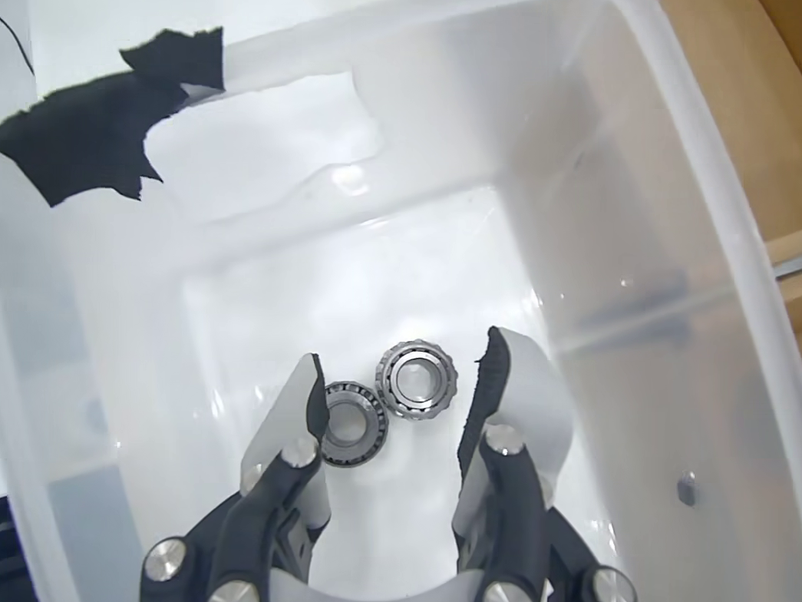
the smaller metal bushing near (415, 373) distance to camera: 17 cm
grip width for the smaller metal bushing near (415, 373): 4 cm
